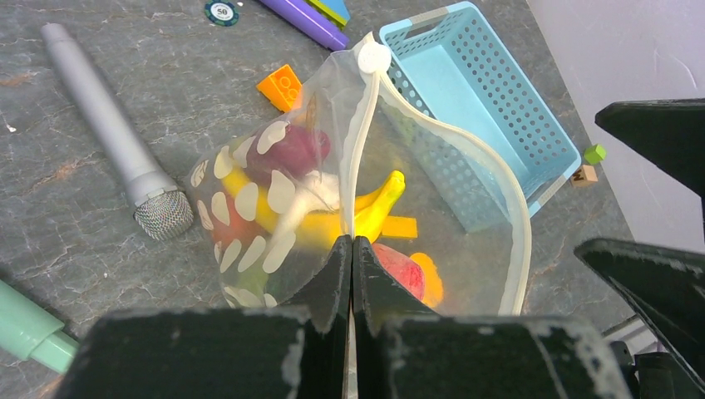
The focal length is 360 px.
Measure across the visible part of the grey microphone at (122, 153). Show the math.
True span ~ 22.8 cm
Edges: (42, 38), (178, 234)
Span in pixels = sqrt((178 - 42)**2 + (234 - 38)**2) = 239 px
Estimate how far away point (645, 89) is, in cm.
65.5
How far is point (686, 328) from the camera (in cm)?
14.2
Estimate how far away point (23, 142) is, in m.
0.320
